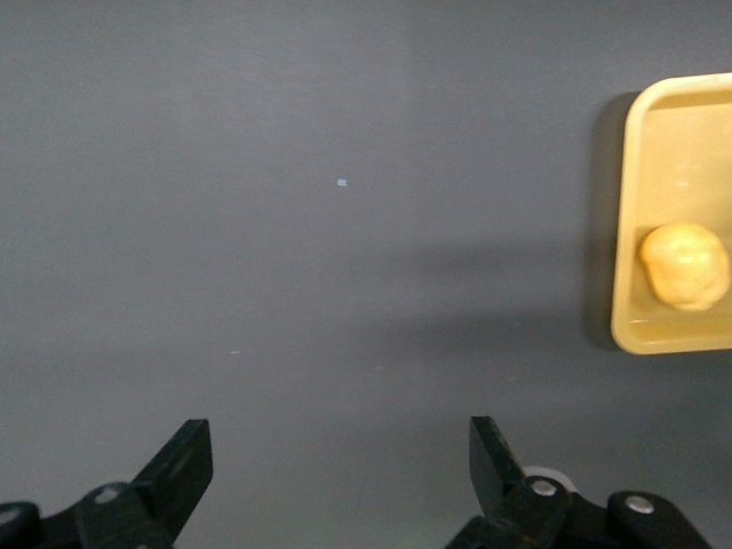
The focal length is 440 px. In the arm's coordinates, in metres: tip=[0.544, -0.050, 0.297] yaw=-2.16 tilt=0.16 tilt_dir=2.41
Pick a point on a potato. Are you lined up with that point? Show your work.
Potato: at (684, 267)
Going straight down, the gripper lands at: (365, 268)
Error right in the picture ~ 0.297 m
Error up in the picture ~ 0.006 m
Picture right, in the arm's axes = (cos(yaw), sin(yaw)) = (cos(-2.16), sin(-2.16)) = (-0.556, -0.831)
Picture up, in the arm's axes = (-sin(yaw), cos(yaw)) = (0.831, -0.556)
Move = error right * picture right + error up * picture up = 0.297 * (-0.556, -0.831) + 0.006 * (0.831, -0.556) = (-0.160, -0.250) m
Goal = tip + move = (0.544, -0.050) + (-0.160, -0.250) = (0.384, -0.300) m
Length of the move = sqrt((-0.160)**2 + (-0.250)**2) = 0.297 m
Lined up (within 0.02 m)? 0.297 >= 0.02, so no
